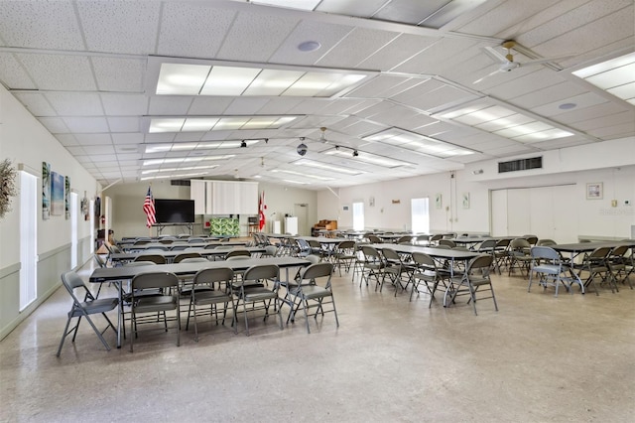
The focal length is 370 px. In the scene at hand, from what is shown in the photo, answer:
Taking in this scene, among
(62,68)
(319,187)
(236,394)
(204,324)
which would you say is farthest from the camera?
(319,187)

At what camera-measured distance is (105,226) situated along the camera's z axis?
14469 millimetres

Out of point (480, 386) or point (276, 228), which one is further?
point (276, 228)

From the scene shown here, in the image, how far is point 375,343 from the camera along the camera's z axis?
381cm

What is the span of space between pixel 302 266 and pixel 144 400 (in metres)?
2.55

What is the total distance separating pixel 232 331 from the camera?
4.24m

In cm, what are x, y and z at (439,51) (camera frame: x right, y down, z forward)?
(148, -195, 445)

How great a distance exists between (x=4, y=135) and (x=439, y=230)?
40.0 ft

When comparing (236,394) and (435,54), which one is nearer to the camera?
(236,394)

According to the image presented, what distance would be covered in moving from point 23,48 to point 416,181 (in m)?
13.0

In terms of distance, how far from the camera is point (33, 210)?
5.21m

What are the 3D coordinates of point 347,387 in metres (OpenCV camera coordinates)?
(0.23, 1.36, 2.82)

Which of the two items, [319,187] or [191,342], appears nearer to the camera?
[191,342]

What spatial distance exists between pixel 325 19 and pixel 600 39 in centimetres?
318

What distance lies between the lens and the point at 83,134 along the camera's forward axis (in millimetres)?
6438

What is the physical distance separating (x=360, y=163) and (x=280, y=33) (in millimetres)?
9394

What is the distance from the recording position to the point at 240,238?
63.4 feet

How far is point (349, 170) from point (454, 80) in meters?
8.87

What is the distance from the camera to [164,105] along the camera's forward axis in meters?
5.48

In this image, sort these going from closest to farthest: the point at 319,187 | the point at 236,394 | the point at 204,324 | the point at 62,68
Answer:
1. the point at 236,394
2. the point at 62,68
3. the point at 204,324
4. the point at 319,187

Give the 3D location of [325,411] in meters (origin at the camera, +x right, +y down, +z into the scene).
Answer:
(0.06, 1.36, 2.48)

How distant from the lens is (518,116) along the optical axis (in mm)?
6953

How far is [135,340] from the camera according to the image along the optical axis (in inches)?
156
